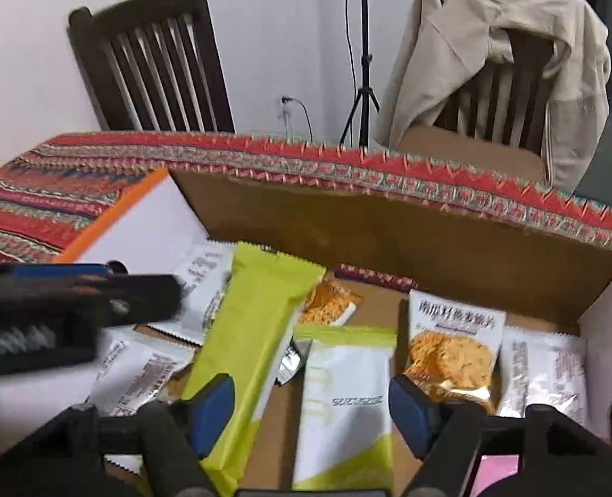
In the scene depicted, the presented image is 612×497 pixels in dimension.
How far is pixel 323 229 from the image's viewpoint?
0.837ft

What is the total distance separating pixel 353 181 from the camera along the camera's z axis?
1.226ft

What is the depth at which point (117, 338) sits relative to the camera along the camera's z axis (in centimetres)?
22.2

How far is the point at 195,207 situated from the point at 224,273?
2.61 inches

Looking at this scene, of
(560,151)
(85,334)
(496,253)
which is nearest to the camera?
(85,334)

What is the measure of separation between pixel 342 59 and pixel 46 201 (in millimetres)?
1476

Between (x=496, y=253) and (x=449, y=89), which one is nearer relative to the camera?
(x=496, y=253)

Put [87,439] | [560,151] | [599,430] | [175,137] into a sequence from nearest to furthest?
1. [87,439]
2. [599,430]
3. [175,137]
4. [560,151]

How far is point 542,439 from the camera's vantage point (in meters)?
0.064

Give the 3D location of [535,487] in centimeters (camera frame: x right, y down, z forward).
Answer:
(3.9, 3.9, 4.9)

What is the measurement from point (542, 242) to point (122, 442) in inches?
8.60

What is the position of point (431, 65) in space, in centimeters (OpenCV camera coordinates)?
(30.2, -45.5, 86.5)

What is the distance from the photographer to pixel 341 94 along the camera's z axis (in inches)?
66.43

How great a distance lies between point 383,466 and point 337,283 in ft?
0.438

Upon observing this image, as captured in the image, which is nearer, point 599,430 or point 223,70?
point 599,430

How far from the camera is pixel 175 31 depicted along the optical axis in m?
0.808

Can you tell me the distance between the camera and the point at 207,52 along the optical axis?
2.969ft

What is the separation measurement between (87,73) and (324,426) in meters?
0.797

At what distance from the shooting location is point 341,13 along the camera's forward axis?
1.454 metres

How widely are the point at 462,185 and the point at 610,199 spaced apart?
5.860 ft

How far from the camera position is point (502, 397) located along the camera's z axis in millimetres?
177

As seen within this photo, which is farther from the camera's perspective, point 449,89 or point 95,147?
point 449,89

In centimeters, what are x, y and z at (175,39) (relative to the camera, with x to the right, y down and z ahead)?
(-31.0, -50.9, 81.8)
